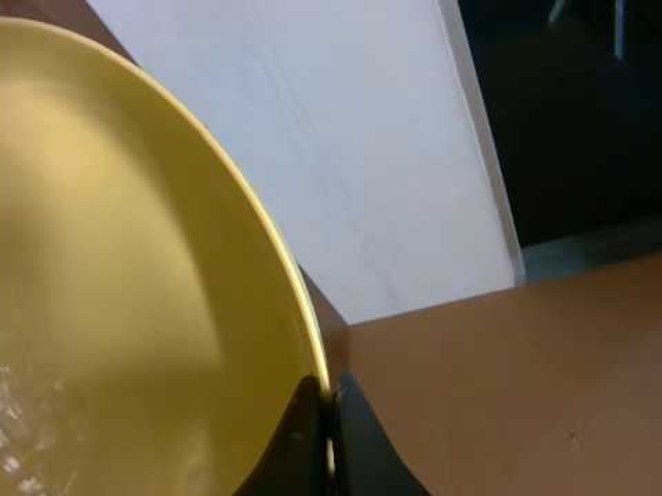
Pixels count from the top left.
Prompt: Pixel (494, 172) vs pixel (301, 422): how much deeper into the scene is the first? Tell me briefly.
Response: Seen from the camera, pixel (494, 172) lies further off than pixel (301, 422) by about 62.8cm.

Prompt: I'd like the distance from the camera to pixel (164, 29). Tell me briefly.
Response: From the lens, pixel (164, 29) is about 50.8cm away.

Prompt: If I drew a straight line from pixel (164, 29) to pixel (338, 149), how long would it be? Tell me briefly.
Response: A string stretched from pixel (164, 29) to pixel (338, 149) would measure 27.3cm.

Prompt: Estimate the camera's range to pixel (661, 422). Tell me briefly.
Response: The depth of pixel (661, 422) is 65.3cm.

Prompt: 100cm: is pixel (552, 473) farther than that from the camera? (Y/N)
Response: N

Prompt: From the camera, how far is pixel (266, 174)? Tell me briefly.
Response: From the lens, pixel (266, 174) is about 68.6cm away.

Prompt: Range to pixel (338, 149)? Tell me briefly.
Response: In this image, the depth of pixel (338, 149) is roughly 65.3cm.

